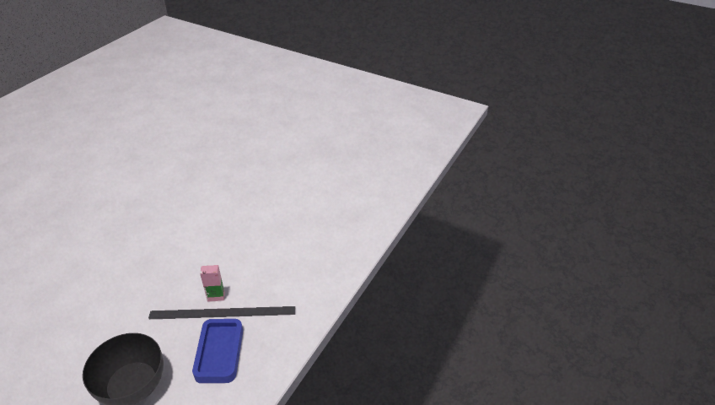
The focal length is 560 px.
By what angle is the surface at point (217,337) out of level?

0 deg

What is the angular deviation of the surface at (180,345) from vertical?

90 deg

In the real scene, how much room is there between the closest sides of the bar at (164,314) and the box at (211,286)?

18 mm

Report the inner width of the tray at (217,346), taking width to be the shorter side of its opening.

45 mm

